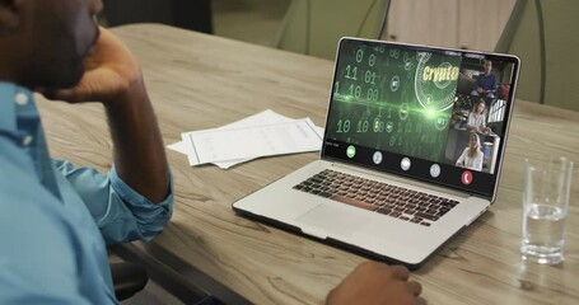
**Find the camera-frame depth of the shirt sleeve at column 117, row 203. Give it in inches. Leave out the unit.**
71.0

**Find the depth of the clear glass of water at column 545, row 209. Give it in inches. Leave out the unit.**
65.5

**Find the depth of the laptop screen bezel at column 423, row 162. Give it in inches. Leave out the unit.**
71.2

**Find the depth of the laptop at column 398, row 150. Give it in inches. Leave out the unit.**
72.3

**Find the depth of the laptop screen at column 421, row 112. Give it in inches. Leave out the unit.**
71.2

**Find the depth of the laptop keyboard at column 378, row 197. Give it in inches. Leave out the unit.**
70.0

